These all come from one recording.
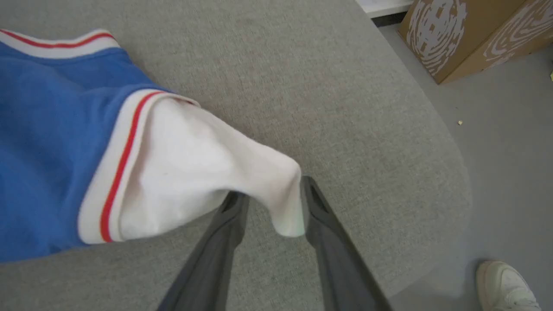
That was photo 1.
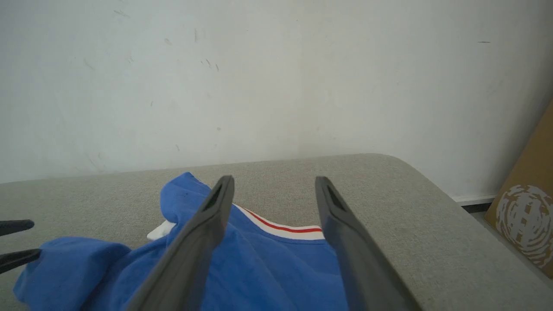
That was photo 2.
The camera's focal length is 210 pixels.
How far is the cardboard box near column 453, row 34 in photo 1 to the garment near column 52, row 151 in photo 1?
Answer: My estimate is 0.798 meters.
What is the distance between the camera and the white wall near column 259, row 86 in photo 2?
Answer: The white wall near column 259, row 86 in photo 2 sits about 0.508 meters away.
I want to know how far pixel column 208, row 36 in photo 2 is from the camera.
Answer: Looks like 0.454 meters.
